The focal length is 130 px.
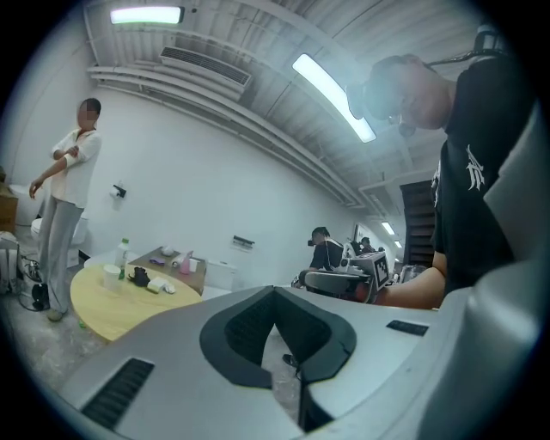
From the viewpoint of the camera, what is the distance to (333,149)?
1917mm

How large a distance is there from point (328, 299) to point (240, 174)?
6.264ft

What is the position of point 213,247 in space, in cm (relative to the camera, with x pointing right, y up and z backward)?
(-79.1, -36.5, -156.0)

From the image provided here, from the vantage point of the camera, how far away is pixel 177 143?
134.6cm

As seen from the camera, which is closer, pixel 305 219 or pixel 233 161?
pixel 233 161

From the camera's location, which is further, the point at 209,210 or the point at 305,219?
the point at 305,219

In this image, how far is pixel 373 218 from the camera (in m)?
3.184

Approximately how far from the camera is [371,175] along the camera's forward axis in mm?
2102

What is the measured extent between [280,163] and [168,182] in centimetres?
171.4

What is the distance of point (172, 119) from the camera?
4.182 feet

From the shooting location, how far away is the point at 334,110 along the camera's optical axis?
3.814 ft

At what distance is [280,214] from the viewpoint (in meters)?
2.074

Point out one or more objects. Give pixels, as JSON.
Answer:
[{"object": "cup", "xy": [113, 275]}, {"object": "bottle", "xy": [123, 253]}]

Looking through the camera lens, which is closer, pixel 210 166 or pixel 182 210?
pixel 182 210

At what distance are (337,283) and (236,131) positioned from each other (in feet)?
6.881

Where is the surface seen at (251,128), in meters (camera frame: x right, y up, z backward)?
(-0.320, 1.244, -1.536)

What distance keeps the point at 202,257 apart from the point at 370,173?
3.108 meters

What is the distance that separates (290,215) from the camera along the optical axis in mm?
2162
